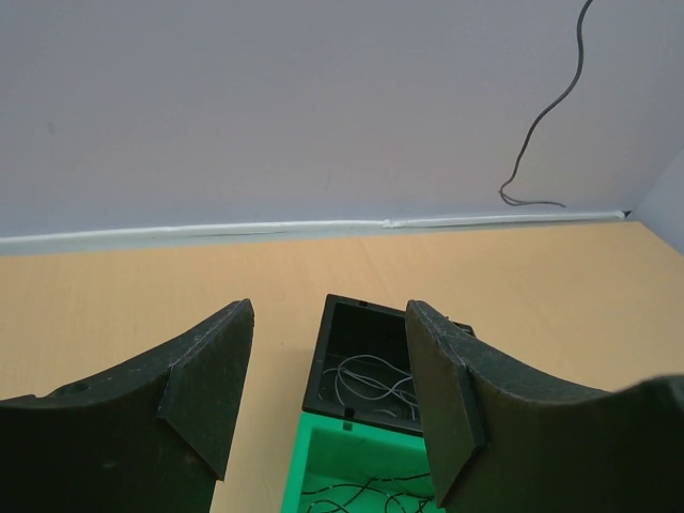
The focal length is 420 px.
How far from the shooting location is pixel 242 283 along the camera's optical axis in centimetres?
48.0

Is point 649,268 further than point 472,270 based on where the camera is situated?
Yes

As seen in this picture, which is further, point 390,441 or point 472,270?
point 472,270

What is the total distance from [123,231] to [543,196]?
25.88 inches

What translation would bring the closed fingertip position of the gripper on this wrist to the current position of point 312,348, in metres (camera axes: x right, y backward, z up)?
(-0.028, -0.284, -0.073)

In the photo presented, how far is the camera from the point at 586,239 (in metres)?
0.715

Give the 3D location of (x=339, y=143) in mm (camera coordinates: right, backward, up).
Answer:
(-7, -523, 148)

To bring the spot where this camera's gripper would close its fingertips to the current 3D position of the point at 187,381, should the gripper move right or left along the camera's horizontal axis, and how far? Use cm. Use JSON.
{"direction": "left", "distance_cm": 2.7}

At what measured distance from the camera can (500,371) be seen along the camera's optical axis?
83 mm

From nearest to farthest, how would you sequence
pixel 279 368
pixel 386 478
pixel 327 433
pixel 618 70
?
pixel 327 433 → pixel 386 478 → pixel 279 368 → pixel 618 70

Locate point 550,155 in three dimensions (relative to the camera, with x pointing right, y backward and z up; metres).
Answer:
(0.326, -0.658, 0.170)

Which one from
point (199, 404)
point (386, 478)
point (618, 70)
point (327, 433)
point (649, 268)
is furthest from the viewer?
point (649, 268)

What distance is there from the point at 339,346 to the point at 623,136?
23.94 inches

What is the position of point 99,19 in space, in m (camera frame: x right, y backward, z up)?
(-0.211, -0.355, 0.209)

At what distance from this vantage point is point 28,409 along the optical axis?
4.4 centimetres

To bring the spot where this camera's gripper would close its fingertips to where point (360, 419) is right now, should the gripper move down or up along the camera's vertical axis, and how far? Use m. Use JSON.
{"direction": "down", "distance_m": 0.095}

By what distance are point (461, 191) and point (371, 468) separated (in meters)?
0.457

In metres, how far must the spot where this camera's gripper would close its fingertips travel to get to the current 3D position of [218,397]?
0.054

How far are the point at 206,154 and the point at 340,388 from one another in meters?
0.299

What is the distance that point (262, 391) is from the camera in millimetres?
388

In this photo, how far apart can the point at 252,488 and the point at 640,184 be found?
0.856 m

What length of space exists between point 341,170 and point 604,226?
53.0 centimetres

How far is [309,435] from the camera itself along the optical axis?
0.284m

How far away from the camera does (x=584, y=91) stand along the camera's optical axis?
0.585 m

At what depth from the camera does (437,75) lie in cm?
49.7

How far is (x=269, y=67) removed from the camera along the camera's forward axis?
430 millimetres

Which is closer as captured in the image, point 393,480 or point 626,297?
point 393,480
